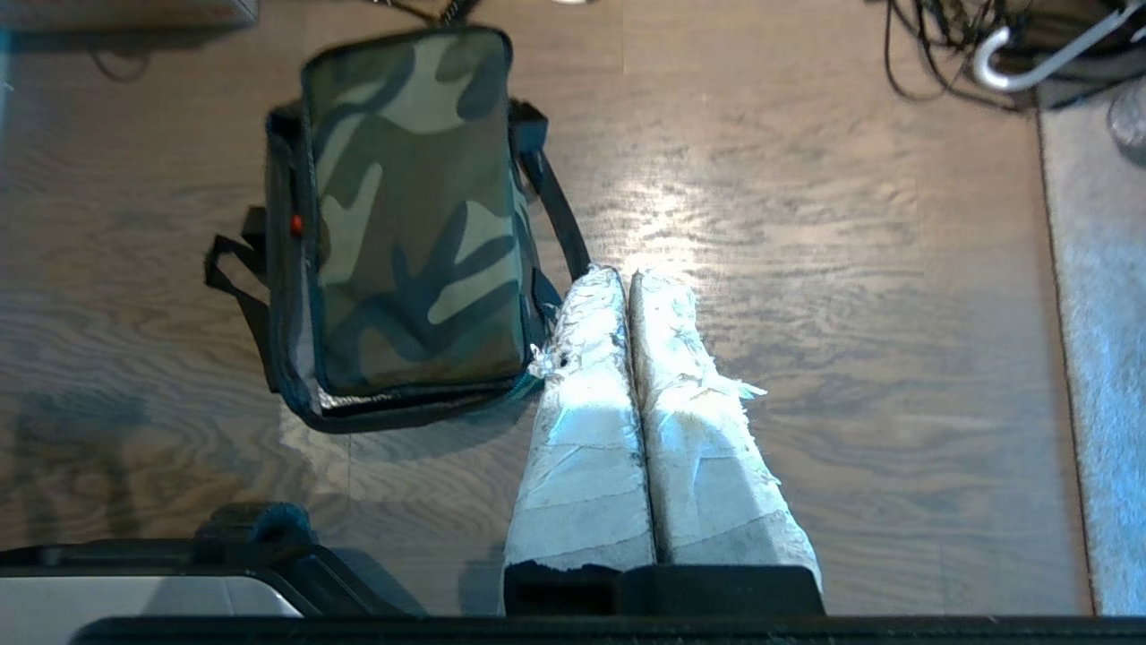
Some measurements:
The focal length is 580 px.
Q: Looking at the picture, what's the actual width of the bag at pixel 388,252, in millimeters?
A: 383 millimeters
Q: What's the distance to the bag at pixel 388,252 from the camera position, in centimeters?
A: 44.6 centimeters
